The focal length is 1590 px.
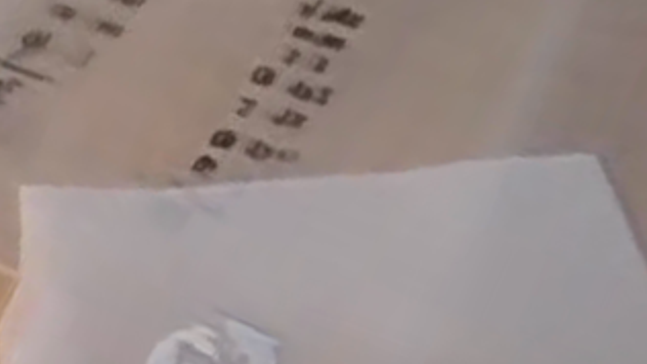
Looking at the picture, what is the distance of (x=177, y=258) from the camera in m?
0.514

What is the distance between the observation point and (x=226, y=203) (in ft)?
1.773

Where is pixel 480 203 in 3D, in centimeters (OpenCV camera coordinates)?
(5.4, 0.7, 55.1)

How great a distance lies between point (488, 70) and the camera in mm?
604

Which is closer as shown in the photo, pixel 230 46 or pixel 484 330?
pixel 484 330

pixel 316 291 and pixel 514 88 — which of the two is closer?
pixel 316 291

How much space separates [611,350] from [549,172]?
84 millimetres

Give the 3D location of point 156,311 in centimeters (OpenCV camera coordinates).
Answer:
(-5.2, 4.0, 49.2)

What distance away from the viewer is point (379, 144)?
22.33 inches

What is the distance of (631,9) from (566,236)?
0.133m

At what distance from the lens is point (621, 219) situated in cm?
54.8

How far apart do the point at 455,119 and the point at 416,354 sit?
0.114 meters

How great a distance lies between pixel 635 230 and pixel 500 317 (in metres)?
0.065

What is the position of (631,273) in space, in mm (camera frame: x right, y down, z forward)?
(101, 30, 528)

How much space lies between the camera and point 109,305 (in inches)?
19.38

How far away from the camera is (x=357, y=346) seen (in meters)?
0.497

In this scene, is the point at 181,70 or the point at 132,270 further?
the point at 181,70

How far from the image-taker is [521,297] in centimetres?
51.6

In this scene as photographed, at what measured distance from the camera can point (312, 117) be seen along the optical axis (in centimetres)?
57.9

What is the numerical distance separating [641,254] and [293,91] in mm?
141

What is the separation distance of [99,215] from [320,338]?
0.287ft
